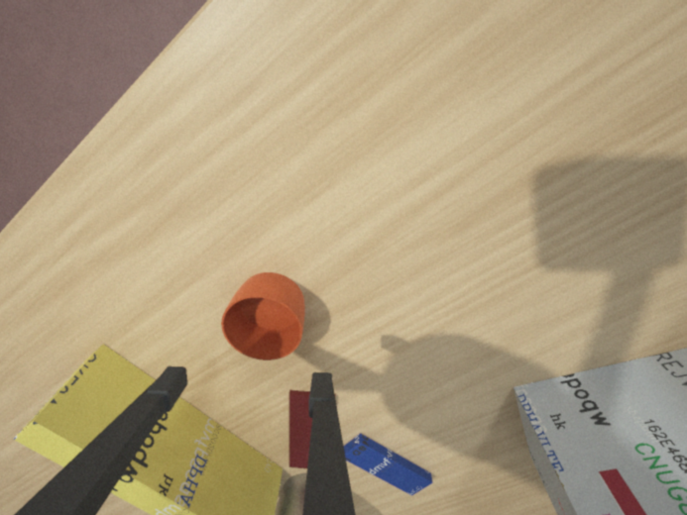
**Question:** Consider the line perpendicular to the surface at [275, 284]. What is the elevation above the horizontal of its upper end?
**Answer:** Approximately 4°

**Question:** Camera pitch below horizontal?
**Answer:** Approximately 63°

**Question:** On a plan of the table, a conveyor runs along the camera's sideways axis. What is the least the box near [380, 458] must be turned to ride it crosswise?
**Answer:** Approximately 54°

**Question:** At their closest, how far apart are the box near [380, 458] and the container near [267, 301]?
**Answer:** Approximately 11 cm

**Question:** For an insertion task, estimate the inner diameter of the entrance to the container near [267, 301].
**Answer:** Approximately 4 cm

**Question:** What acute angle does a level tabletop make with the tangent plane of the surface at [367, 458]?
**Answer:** Approximately 0°

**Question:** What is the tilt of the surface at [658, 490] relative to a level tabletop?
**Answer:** Approximately 90°

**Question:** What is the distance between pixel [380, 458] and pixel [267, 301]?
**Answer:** Approximately 15 cm

